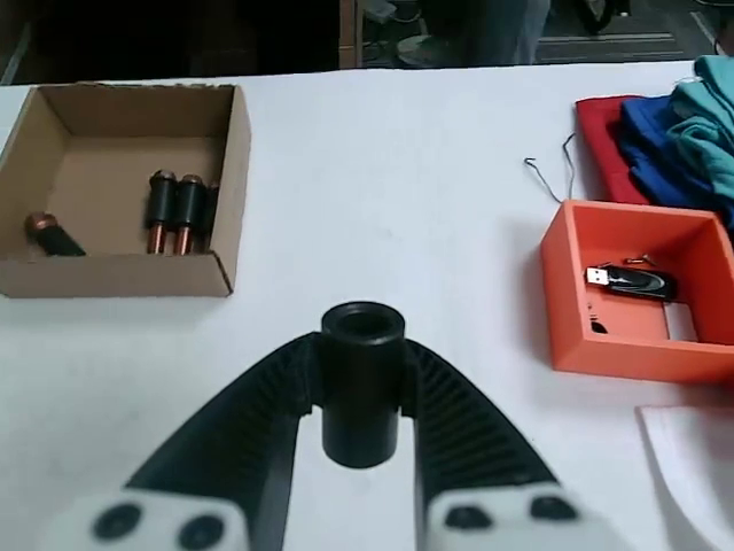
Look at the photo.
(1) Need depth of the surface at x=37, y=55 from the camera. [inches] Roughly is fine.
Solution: Around 45 inches.
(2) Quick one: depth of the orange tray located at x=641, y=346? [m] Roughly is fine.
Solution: Maybe 0.29 metres.
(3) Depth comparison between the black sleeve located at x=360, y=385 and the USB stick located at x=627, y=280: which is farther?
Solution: The USB stick sits farther back.
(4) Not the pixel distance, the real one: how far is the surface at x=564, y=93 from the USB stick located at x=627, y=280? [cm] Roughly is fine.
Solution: Straight line: 20 centimetres.
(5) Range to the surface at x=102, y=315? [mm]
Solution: It's about 336 millimetres away.
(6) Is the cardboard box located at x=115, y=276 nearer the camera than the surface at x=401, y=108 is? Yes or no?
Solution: yes
